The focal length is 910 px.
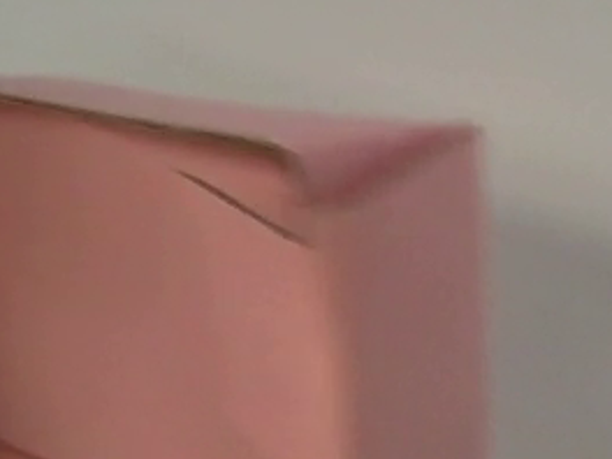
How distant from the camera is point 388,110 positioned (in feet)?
1.486

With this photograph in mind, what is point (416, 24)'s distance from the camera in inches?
19.74

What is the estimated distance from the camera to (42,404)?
22.1 centimetres

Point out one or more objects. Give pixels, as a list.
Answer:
- box [177, 323]

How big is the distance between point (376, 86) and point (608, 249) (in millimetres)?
161

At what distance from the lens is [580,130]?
41.1 centimetres

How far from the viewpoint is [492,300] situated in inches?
13.94

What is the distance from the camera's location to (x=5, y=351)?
0.726ft

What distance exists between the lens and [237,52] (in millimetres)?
517

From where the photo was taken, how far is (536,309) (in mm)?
346

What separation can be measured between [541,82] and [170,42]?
0.730 feet

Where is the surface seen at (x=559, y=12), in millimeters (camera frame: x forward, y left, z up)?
(480, -138, 118)

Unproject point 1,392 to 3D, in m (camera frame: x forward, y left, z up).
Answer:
(0.227, 0.073, -0.039)
